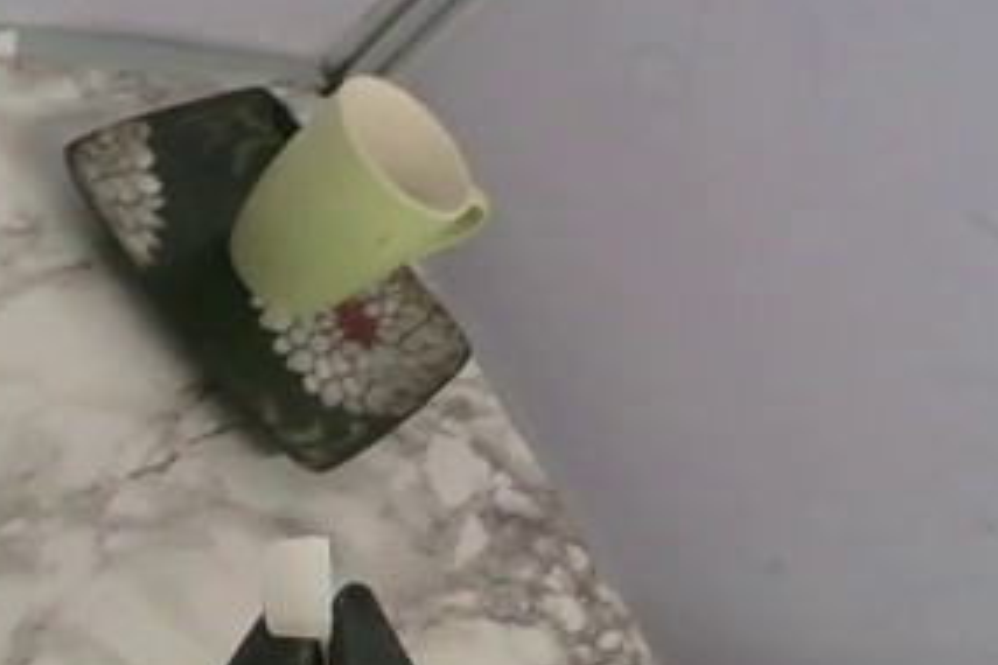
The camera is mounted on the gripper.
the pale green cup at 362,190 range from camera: 618mm
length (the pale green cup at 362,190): 118mm
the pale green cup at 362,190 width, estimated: 81mm
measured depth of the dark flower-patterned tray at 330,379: 690mm
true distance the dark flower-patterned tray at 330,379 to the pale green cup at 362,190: 110mm
